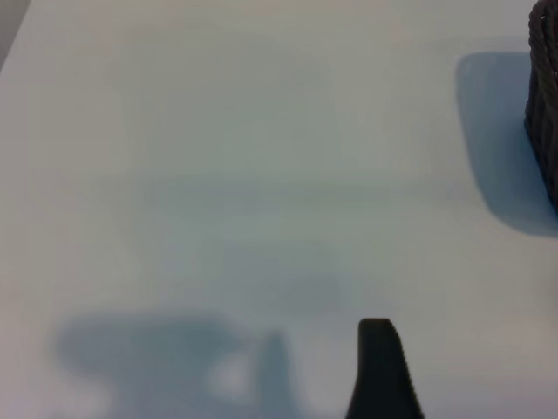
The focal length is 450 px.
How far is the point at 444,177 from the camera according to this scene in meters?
0.326

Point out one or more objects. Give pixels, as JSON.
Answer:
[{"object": "basket", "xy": [545, 97]}]

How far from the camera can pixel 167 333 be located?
263 millimetres

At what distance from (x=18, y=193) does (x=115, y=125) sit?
8.1 cm

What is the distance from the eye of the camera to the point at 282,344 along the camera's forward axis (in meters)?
0.261

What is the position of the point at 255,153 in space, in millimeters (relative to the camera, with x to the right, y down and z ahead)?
(-22, -33, 332)

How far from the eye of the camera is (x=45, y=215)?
30.0cm

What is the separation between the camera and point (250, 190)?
31.5 cm

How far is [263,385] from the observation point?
249 millimetres

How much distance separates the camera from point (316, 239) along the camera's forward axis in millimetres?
297

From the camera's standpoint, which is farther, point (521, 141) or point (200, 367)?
point (521, 141)

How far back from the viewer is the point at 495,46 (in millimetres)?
403

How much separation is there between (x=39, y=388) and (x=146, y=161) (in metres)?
0.155

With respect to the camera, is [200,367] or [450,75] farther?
[450,75]

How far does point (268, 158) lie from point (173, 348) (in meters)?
0.145

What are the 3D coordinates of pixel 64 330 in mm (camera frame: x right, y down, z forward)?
(-127, 76, 262)

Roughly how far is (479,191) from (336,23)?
0.201 metres

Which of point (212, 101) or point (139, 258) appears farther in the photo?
point (212, 101)
